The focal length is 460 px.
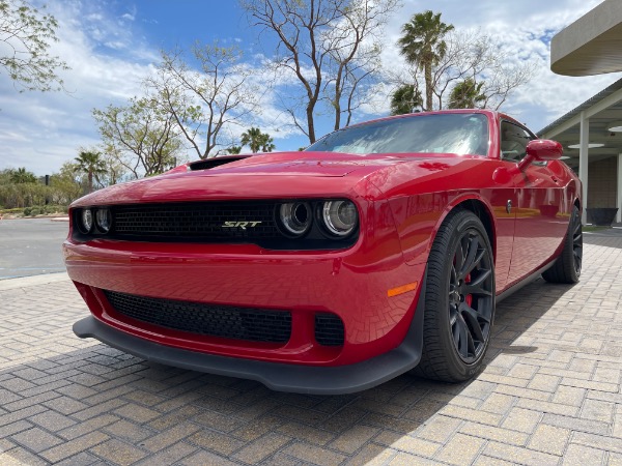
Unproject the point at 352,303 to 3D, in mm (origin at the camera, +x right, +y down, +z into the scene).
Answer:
(145, 246, 1583)

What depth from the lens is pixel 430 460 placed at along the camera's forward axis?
1575mm

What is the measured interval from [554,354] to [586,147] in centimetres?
1678

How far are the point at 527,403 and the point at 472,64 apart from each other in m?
22.5

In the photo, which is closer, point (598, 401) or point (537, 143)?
point (598, 401)

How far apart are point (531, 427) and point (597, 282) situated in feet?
12.9

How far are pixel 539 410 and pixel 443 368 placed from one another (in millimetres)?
420

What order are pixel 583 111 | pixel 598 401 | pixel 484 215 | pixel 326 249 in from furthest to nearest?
pixel 583 111, pixel 484 215, pixel 598 401, pixel 326 249

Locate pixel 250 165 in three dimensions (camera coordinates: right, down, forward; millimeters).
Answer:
(-284, -318, 2143)

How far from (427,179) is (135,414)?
1.62 metres

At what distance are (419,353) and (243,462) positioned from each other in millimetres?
796

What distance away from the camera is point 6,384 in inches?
95.6

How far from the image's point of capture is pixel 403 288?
176 cm

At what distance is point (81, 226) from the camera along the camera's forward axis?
2564 mm

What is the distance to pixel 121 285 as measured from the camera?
2061mm

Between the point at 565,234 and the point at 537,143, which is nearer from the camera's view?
the point at 537,143

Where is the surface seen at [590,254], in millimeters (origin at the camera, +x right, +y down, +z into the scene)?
(4890, 372, 8008)

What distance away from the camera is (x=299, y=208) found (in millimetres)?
1741

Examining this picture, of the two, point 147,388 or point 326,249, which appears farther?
point 147,388

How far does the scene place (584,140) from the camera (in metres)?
16.4

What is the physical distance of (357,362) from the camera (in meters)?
1.73

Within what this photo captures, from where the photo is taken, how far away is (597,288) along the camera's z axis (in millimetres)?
4617

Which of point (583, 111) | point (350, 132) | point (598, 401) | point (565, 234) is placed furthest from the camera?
point (583, 111)
